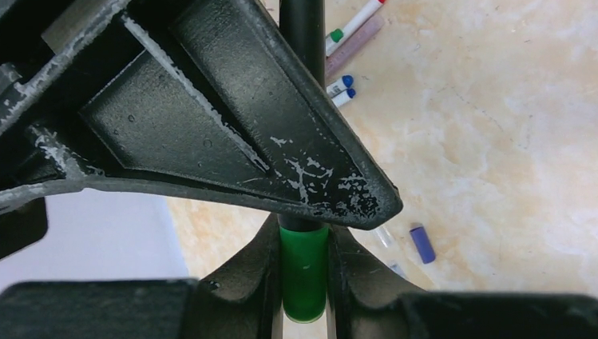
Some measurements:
I'd like the distance from the camera to the black barrel near 302,17. -> approximately 9.0 centimeters
How far is the table near 521,144 from me, looking through this camera? -> approximately 23.4 centimeters
Out of the green cap near 304,280 and the slim pens near 354,20, which is closer in? -> the green cap
distance from camera to point 559,168? -> approximately 22.2 centimeters
does the camera sit more than 10 centimeters from the loose blue cap near 421,245 -> yes
Find the real distance, not the image one, between the green cap near 304,280 and point 520,278. -> approximately 22.2 centimeters
Depth of point 542,71 from the viewer? -> approximately 21.8 centimeters
